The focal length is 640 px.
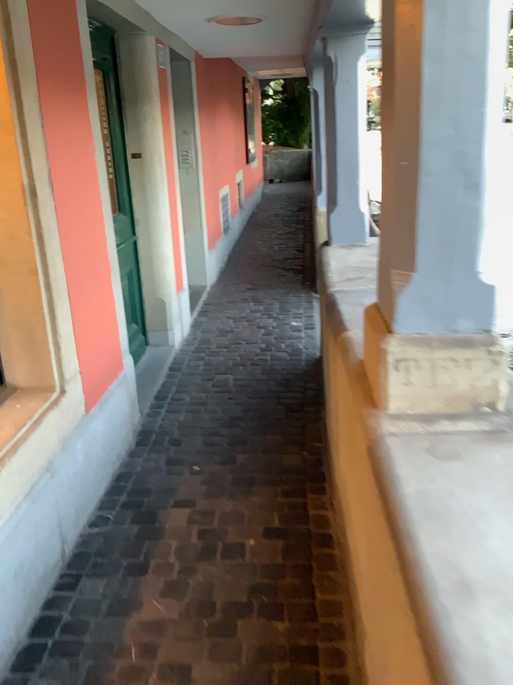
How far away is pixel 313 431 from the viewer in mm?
3050

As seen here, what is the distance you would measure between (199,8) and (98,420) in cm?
244

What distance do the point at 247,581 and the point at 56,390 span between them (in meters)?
0.91

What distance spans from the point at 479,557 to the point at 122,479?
1.92m

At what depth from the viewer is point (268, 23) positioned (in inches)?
161

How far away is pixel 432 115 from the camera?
1.34m

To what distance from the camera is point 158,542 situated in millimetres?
2258

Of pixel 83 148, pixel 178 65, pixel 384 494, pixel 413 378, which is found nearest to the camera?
pixel 384 494

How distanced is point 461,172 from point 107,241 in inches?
73.6

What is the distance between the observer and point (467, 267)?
1.44 metres

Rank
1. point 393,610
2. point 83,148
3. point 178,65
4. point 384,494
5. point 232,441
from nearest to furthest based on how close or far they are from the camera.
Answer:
1. point 384,494
2. point 393,610
3. point 83,148
4. point 232,441
5. point 178,65

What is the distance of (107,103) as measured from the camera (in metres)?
3.69

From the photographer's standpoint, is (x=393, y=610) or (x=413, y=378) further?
(x=413, y=378)

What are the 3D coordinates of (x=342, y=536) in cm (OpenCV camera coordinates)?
(23, 52, 173)

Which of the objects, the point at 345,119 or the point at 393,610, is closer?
the point at 393,610

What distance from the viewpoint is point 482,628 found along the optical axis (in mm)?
868

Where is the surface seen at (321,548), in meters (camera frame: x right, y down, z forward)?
(0.22, 0.70, 2.20)

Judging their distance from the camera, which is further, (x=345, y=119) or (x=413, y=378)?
(x=345, y=119)

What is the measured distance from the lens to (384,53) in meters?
1.32

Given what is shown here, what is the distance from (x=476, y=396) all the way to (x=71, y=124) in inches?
70.8

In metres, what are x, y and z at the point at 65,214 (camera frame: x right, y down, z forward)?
(-0.70, -0.47, 2.30)

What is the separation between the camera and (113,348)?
9.44 feet

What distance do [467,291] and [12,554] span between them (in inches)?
56.4
